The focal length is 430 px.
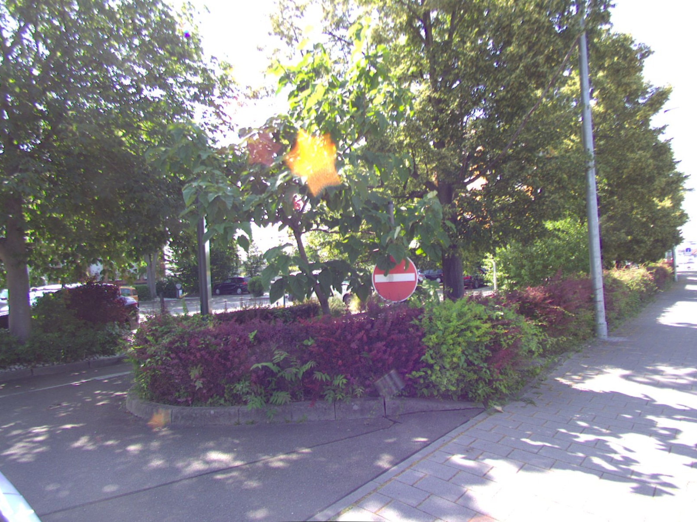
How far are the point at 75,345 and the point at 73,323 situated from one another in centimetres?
88

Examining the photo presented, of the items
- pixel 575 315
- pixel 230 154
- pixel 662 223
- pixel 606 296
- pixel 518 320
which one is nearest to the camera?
pixel 518 320

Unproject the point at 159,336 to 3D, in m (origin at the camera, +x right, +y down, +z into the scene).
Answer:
(-6.49, 2.52, 14.69)

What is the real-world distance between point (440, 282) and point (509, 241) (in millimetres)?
3755

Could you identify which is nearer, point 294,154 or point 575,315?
point 294,154

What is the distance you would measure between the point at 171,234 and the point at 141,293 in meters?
28.4

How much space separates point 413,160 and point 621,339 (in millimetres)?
4325

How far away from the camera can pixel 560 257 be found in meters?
13.4

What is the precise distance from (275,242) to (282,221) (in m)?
1.67

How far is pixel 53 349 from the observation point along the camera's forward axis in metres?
8.80

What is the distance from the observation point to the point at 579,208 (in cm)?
826

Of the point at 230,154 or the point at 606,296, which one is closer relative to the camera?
the point at 230,154

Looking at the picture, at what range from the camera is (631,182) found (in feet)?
57.3

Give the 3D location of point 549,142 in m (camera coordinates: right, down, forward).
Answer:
(3.57, -2.04, 7.84)

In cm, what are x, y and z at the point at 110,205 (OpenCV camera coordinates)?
(-442, -100, 792)

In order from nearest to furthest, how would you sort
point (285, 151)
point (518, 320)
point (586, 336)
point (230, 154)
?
1. point (518, 320)
2. point (285, 151)
3. point (230, 154)
4. point (586, 336)

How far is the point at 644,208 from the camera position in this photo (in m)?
17.2

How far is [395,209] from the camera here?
19.9ft

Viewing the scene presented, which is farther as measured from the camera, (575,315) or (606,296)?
(606,296)

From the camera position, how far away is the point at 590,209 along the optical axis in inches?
304

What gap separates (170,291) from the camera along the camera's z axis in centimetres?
3582

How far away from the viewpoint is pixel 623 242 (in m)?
17.1

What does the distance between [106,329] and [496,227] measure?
9.06 meters
